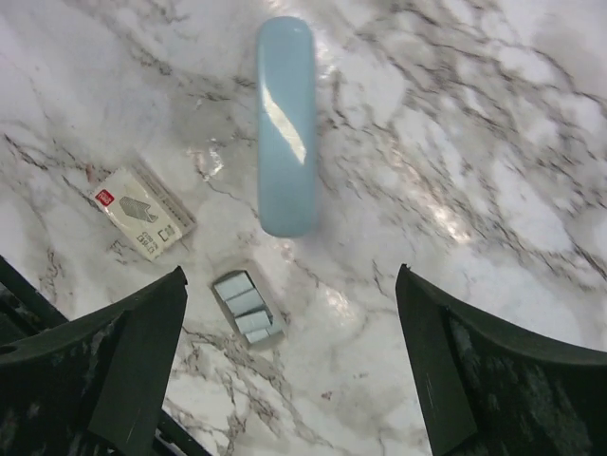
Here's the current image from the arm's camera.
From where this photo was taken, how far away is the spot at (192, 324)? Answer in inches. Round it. I'd say 10 in.
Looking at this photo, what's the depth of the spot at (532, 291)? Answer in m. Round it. Close to 0.24 m.
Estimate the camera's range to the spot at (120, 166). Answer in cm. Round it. Approximately 23 cm.
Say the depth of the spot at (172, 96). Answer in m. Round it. It's 0.22 m away.
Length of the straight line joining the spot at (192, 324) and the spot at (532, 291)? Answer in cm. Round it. They're about 23 cm apart.
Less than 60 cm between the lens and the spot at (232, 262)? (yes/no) yes
